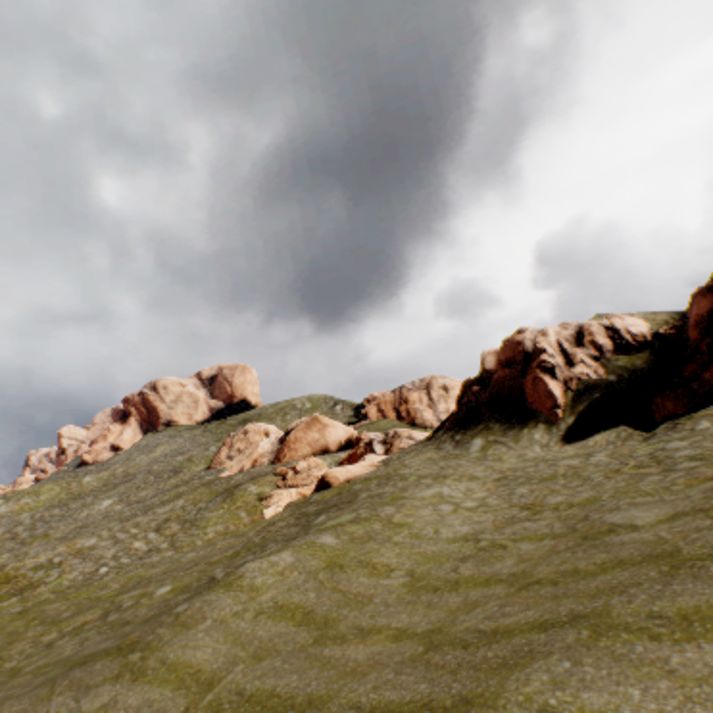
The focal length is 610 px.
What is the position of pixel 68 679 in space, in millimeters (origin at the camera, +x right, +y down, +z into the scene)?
(-6447, 7256, 12395)

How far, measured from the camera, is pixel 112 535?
51.3 m

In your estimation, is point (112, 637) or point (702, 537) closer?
point (702, 537)

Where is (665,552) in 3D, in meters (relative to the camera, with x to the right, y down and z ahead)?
(5.75, 3.79, 11.74)

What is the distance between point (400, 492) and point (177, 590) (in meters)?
9.82

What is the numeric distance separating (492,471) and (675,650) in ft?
61.5

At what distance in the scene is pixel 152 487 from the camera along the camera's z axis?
246ft

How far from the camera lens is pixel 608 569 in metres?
11.9

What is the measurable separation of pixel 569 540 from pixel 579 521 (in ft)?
5.96

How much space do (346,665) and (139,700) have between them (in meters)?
4.04

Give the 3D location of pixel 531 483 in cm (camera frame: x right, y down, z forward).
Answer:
(636, 490, 2299)

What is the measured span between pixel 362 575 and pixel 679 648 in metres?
9.44

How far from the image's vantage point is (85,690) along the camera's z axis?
37.3 feet

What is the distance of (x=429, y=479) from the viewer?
26578 millimetres

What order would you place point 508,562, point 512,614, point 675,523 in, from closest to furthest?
1. point 512,614
2. point 675,523
3. point 508,562

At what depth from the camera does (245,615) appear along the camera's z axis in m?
14.1

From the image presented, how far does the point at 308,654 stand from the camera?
37.7ft

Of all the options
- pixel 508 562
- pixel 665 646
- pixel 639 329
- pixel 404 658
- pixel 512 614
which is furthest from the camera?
pixel 639 329

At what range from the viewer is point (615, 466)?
22.4m

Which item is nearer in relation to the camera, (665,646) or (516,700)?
(516,700)

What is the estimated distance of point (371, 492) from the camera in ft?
85.2

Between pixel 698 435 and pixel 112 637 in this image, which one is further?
pixel 698 435

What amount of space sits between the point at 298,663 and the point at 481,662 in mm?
3989
